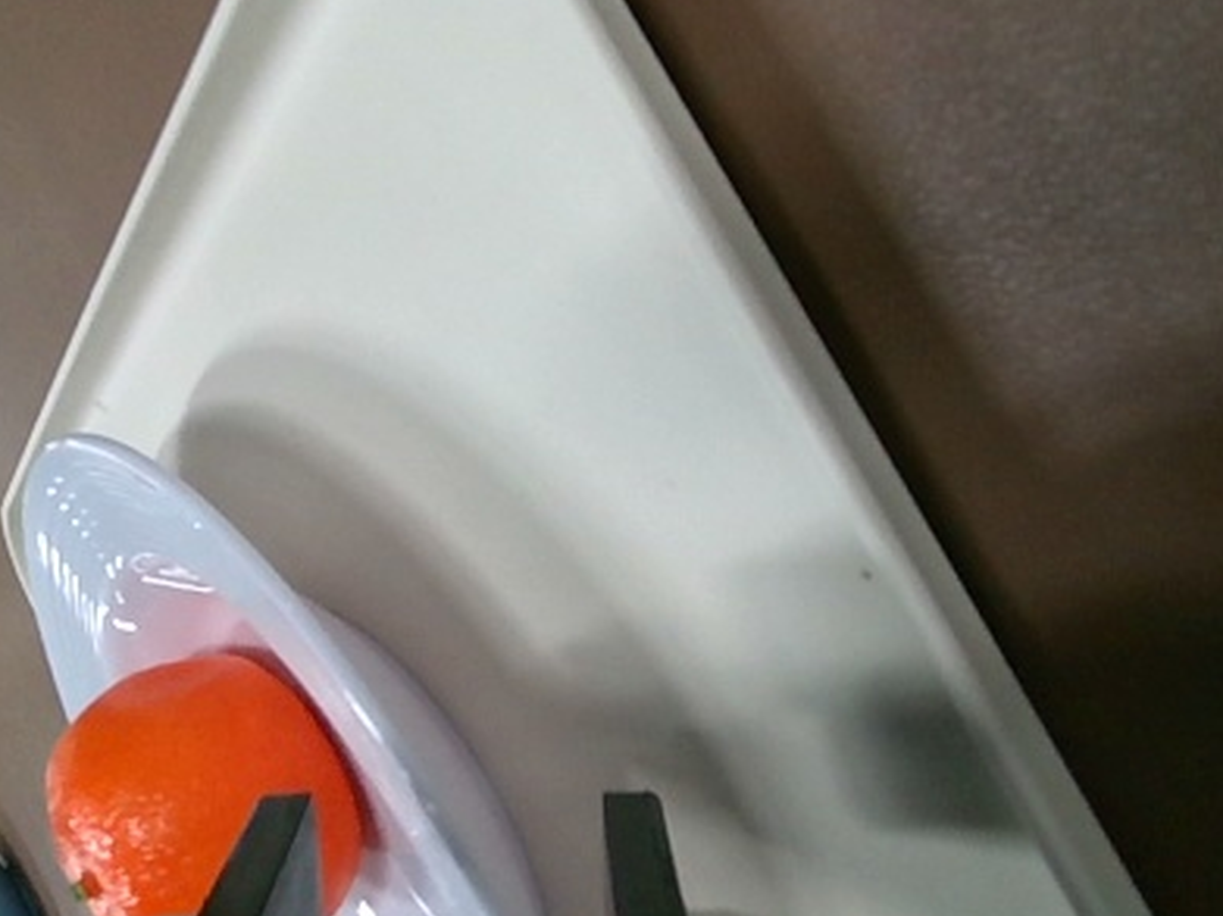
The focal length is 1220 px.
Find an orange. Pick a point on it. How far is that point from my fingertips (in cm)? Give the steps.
Where the fingertips would meet: at (456, 852), depth ≈ 16.4 cm
Orange: at (164, 767), depth ≈ 25.8 cm
Ahead = object depth - fingertip depth = 25.8 - 16.4 = 9.4 cm
Right of the fingertips ≈ -6.9 cm
Down from the fingertips ≈ 1.6 cm
Total distance = √(ahead² + right² + down²) = √(9.4² + (-6.9)² + 1.6²) = 11.8 cm
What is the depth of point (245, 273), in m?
0.237
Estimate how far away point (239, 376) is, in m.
0.257
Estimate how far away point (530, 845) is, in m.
0.236
